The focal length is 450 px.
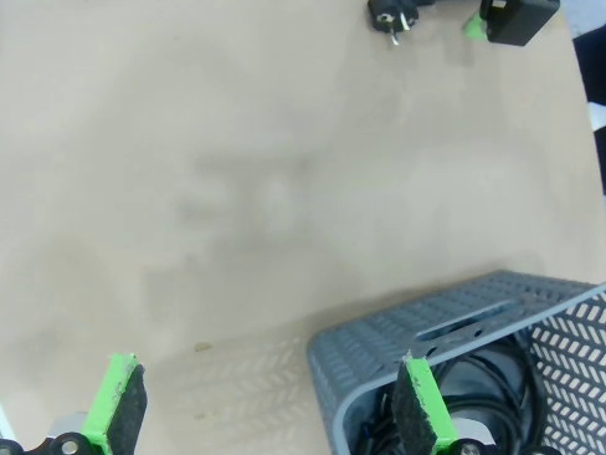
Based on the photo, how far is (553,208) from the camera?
14.89 inches

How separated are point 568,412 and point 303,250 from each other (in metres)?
0.28

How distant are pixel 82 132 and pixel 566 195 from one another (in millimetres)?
423

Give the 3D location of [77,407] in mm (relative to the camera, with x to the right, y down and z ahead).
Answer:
(-182, 142, 311)

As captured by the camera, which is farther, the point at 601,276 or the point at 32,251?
the point at 601,276

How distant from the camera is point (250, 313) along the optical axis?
0.33 meters

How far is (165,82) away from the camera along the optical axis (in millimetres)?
309

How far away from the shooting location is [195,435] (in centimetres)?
33.1

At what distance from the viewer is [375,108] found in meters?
0.34

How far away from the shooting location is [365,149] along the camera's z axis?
0.34m

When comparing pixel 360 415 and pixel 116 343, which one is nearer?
pixel 116 343

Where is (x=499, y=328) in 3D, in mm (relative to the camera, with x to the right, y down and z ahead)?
(112, 57, 235)

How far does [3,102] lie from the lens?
285 mm

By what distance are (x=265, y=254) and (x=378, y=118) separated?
0.14 meters

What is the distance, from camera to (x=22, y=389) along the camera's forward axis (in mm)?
301

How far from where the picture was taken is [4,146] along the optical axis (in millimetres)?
288

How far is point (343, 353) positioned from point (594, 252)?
0.967ft

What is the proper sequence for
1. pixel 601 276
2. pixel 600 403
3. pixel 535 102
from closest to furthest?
pixel 600 403 < pixel 535 102 < pixel 601 276

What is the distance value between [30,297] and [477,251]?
0.36 meters

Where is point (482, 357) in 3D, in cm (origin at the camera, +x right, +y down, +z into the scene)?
(15.8, 11.4, 36.5)

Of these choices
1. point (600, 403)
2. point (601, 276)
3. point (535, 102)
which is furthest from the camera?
point (601, 276)

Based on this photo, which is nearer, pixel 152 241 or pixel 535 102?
pixel 152 241

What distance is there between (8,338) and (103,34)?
24.7 centimetres
